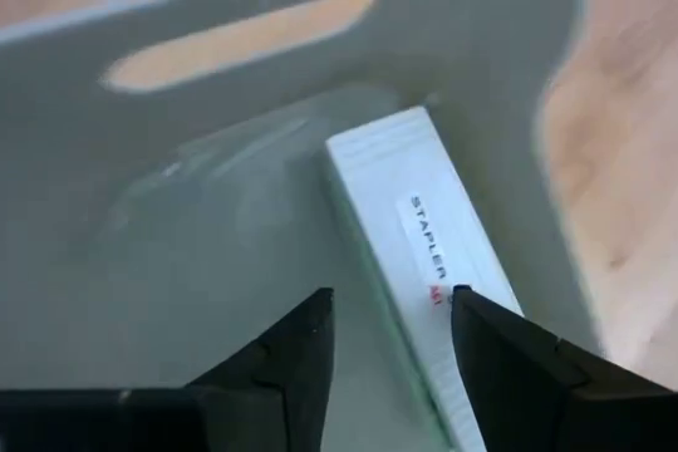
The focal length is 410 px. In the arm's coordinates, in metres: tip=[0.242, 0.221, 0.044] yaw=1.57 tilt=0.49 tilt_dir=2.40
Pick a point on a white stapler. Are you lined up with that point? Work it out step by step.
White stapler: at (431, 270)
Spot straight below the gripper: (389, 301)
Offset right in the image ≈ 0.011 m
Offset up in the image ≈ 0.008 m
Image right, in the arm's axes = (cos(yaw), sin(yaw)) = (cos(1.57), sin(1.57)) = (0.001, 1.000)
Image up, in the arm's axes = (-sin(yaw), cos(yaw)) = (-1.000, 0.001)
Move = offset right * image right + offset up * image up = 0.011 * (0.001, 1.000) + 0.008 * (-1.000, 0.001) = (-0.008, 0.011) m
Target = tip + move = (0.242, 0.221) + (-0.008, 0.011) = (0.234, 0.232) m
Distance to move = sqrt((-0.008)^2 + 0.011^2) = 0.014 m
Lined up (within 0.02 m)? 0.014 < 0.02, so yes
